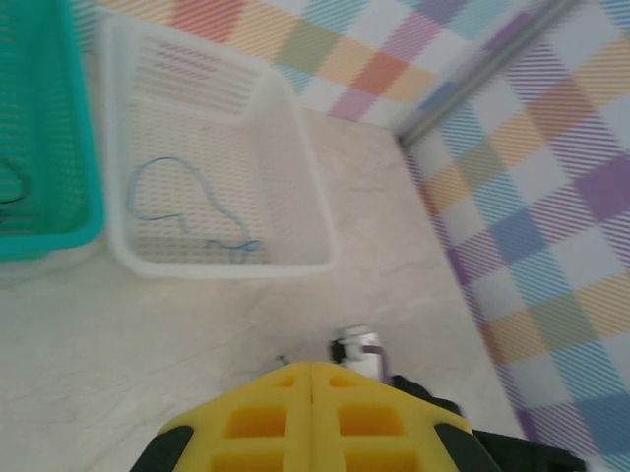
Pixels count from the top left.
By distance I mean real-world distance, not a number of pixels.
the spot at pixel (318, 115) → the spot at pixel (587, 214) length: 525 mm
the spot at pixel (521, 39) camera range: 728 mm
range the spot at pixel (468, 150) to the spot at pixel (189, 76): 600 mm
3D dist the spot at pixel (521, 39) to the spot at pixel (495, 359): 630 mm
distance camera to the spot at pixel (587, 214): 667 mm
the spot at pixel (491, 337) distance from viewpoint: 797 mm
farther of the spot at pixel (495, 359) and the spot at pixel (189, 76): the spot at pixel (495, 359)
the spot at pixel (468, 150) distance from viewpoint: 847 mm
